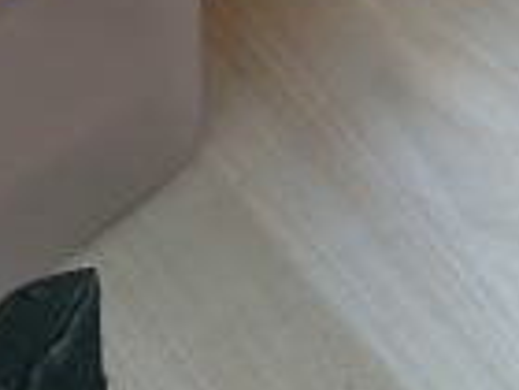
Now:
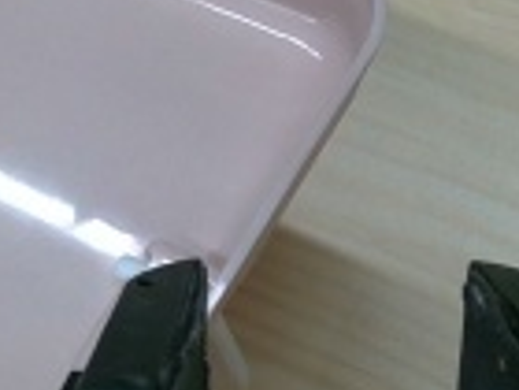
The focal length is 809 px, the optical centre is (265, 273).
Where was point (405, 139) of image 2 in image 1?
out of view
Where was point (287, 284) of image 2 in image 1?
out of view
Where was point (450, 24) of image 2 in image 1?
out of view
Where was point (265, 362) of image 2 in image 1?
out of view
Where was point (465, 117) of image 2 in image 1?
out of view
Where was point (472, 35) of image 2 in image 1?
out of view
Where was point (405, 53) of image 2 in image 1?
out of view
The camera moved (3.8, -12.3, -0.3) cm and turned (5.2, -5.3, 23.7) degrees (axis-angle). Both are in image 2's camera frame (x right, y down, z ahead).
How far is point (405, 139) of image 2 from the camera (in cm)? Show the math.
In image 1: out of view, so can't triangulate
Estimated depth: about 25.7 cm
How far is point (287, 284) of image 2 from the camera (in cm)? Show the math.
In image 1: out of view, so can't triangulate
Estimated depth: about 25.0 cm
